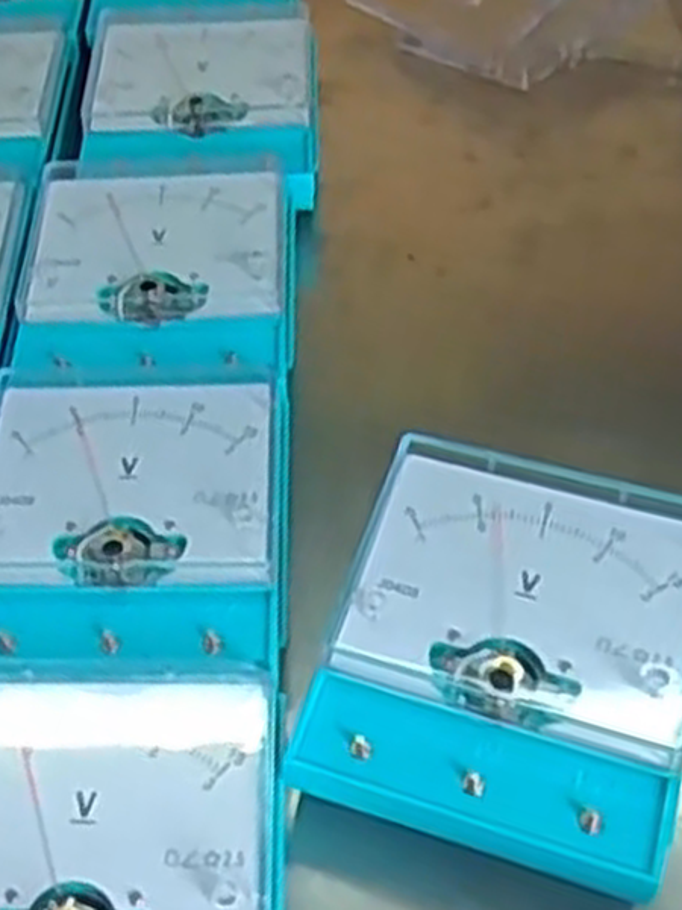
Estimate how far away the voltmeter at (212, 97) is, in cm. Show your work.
Edge pixels: (85, 86), (314, 86)
Actual size ≈ 10.3 cm
Size in pixels = 314 − 85 = 229 px
Focal length ≈ 1200 px
Distance from the camera = focal length × actual size / size in pixels = 1200 × 10.3 / 229 = 54.0 cm
